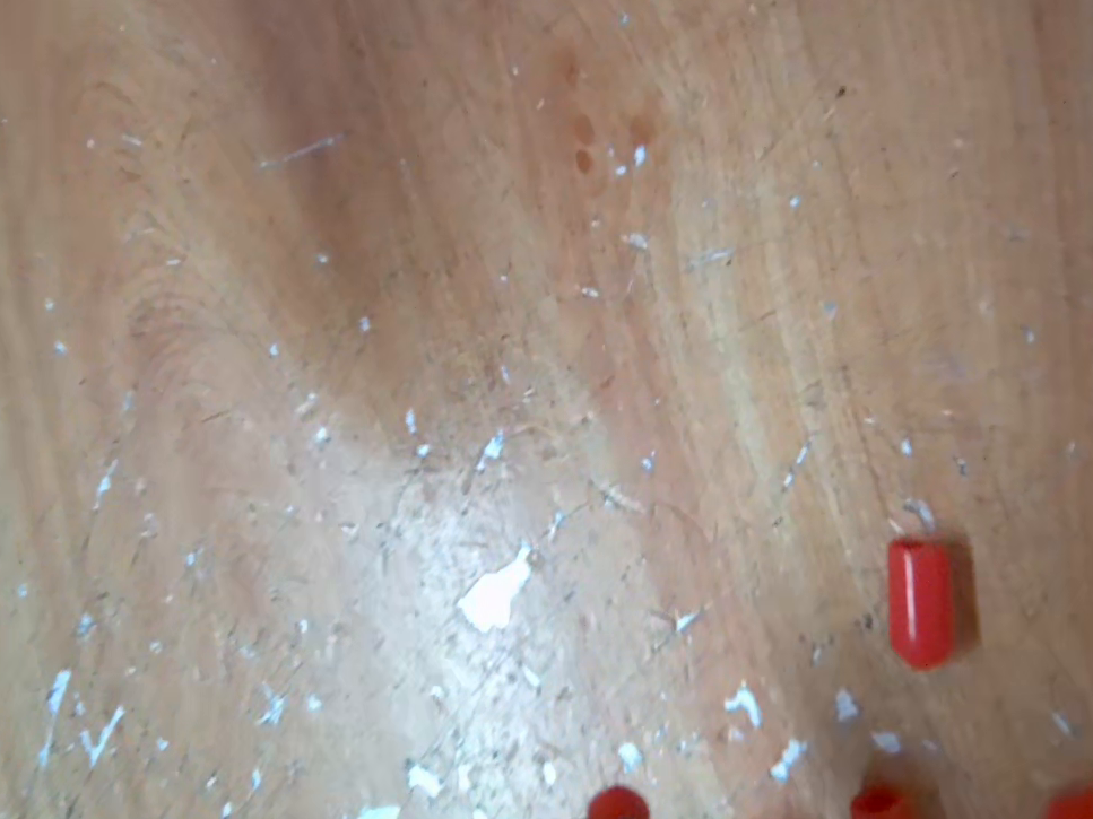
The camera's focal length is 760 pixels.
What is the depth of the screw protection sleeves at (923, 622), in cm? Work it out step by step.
Real size: about 1.9 cm
Edge pixels: (922, 539), (924, 670)
Size in pixels = sqrt((924 - 922)^2 + (670 - 539)^2) = 131 px
Depth = focal length * real size / size in pixels = 760 * 1.9 / 131 = 11.0 cm
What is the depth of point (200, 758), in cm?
16.8
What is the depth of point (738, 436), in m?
0.133
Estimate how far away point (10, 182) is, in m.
0.184
